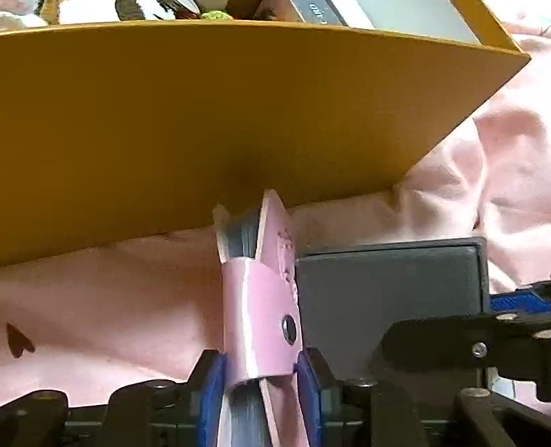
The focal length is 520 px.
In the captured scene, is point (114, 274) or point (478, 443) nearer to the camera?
point (478, 443)

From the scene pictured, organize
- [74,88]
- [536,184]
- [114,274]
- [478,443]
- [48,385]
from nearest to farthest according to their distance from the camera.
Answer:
1. [478,443]
2. [74,88]
3. [48,385]
4. [114,274]
5. [536,184]

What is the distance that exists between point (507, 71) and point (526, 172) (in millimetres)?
87

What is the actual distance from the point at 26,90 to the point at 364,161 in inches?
6.41

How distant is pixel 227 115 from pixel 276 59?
0.03 m

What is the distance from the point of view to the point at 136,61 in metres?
0.12

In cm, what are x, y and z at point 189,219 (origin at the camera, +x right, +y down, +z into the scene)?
(-3.6, -0.2, 21.7)

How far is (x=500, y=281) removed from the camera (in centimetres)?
26.9

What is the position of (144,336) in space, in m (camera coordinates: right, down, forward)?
(-0.050, 0.043, 0.188)

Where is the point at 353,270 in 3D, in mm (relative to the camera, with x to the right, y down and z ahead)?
(31, 18, 200)

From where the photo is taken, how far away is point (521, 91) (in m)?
0.29

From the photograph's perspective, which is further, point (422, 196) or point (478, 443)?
point (422, 196)

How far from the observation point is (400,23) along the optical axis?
0.27m

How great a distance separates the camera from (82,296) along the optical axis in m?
0.19

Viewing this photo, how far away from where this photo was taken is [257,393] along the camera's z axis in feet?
0.47

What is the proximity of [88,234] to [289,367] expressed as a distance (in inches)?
3.72

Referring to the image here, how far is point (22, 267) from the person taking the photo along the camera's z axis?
18.6 cm

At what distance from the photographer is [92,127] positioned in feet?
0.44

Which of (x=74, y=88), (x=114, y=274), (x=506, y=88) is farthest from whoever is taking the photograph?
(x=506, y=88)

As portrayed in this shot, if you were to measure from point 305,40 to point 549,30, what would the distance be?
305 millimetres

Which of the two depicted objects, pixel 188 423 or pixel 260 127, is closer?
pixel 188 423

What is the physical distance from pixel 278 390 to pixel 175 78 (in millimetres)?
94

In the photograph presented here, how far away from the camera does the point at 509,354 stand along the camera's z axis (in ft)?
0.46
